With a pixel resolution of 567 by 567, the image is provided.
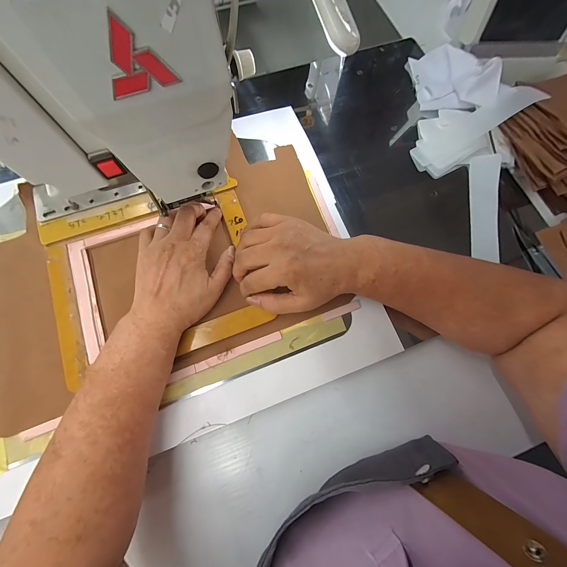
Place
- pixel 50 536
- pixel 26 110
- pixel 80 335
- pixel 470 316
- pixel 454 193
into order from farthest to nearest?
pixel 454 193, pixel 80 335, pixel 470 316, pixel 50 536, pixel 26 110

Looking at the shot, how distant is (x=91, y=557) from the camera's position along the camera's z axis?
182mm

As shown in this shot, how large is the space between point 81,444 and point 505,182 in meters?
0.563

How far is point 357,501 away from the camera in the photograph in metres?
0.217

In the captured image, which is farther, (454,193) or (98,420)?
(454,193)

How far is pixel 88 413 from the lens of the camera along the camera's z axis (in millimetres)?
210

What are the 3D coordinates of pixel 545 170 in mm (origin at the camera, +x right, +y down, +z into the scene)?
(350, -151, 345)

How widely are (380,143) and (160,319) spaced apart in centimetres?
37.8

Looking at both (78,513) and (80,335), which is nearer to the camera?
(78,513)

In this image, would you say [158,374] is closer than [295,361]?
Yes

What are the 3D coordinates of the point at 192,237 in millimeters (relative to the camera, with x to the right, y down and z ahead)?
(-100, -51, 284)

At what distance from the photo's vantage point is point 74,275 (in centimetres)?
30.4

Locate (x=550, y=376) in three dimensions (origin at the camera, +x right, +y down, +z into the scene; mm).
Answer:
(228, 79, 220)

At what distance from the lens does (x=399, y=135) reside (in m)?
0.381

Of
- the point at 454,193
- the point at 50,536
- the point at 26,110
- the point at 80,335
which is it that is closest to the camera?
the point at 26,110

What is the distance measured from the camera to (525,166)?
14.32 inches

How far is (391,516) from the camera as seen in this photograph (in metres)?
0.199

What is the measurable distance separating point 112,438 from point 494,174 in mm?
531

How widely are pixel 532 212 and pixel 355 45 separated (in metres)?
0.335

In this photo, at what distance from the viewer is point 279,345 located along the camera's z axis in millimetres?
295

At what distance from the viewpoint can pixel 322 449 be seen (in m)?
0.286

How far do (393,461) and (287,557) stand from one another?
113 millimetres

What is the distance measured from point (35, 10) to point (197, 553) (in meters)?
0.412
